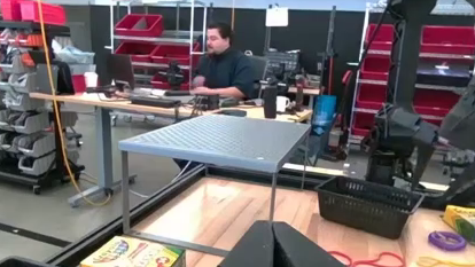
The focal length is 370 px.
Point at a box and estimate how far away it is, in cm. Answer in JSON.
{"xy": [141, 264], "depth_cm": 41.1}
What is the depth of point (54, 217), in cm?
237.9
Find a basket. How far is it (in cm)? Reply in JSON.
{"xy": [368, 206], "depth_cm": 58.2}
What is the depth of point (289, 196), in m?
0.724
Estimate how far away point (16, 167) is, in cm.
279.1
